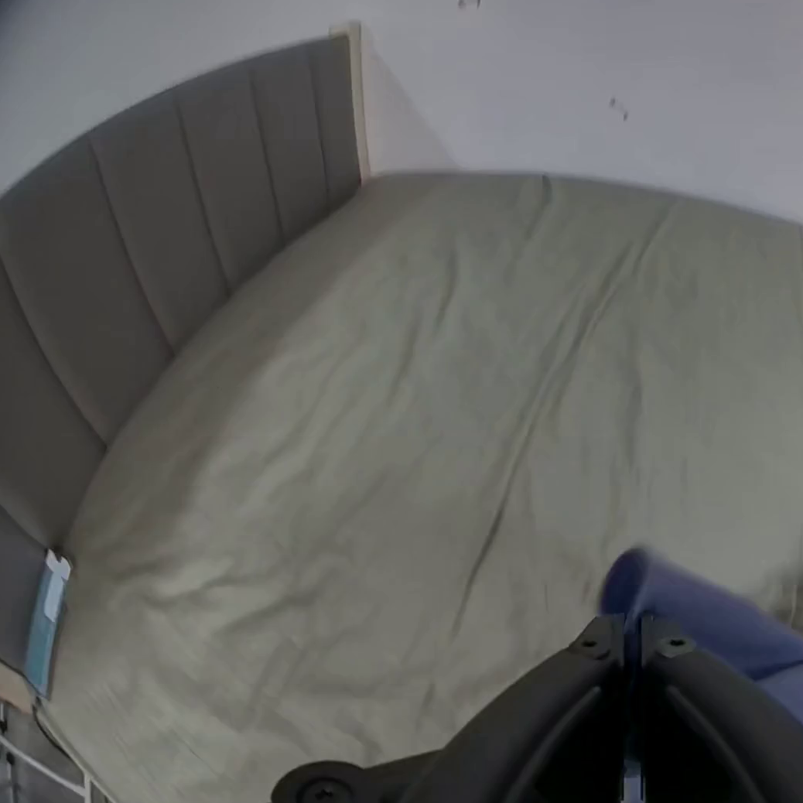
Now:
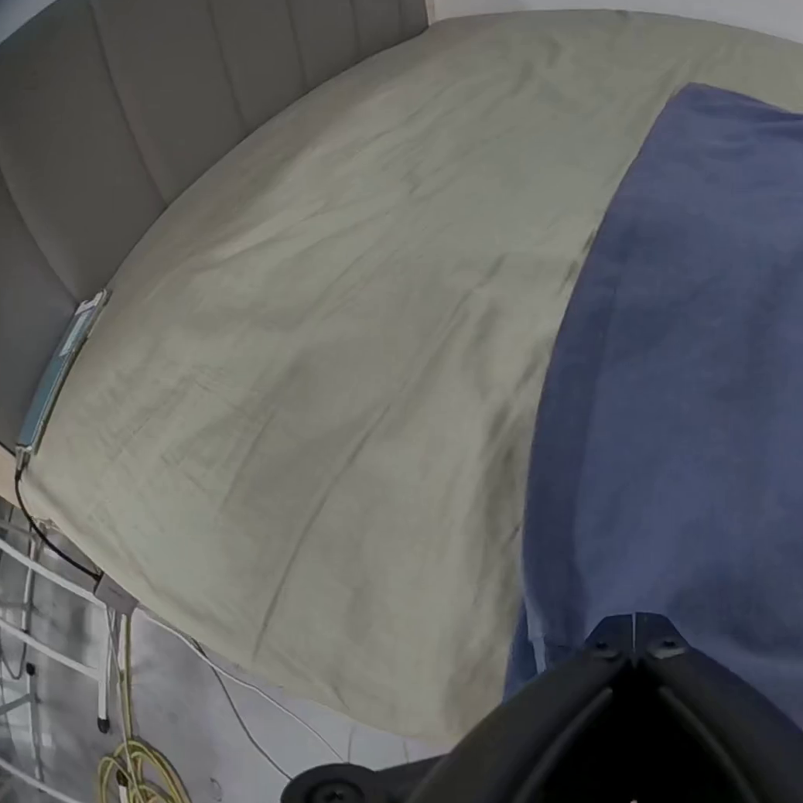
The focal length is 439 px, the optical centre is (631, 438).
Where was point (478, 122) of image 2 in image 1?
[351, 461]
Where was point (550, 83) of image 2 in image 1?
[427, 375]
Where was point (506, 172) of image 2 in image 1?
[369, 568]
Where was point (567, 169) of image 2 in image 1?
[418, 571]
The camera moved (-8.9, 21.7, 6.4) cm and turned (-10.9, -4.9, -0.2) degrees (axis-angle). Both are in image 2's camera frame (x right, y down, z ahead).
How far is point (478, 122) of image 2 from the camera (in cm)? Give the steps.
Same point in image 1: (351, 461)
Lens distortion: too large to triangulate
Estimated depth ~ 29.2 cm
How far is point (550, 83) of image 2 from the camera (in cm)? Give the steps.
Same point in image 1: (427, 375)
Lens distortion: too large to triangulate
Estimated depth ~ 34.6 cm
